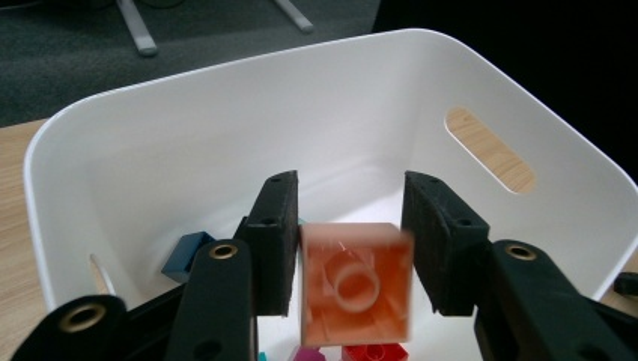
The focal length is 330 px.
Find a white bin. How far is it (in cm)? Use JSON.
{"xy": [227, 127], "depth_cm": 19.8}
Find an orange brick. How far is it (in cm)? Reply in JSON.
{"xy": [357, 288], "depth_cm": 8.6}
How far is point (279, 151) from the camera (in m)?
0.25
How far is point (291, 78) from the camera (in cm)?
20.0
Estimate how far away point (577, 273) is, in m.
0.17
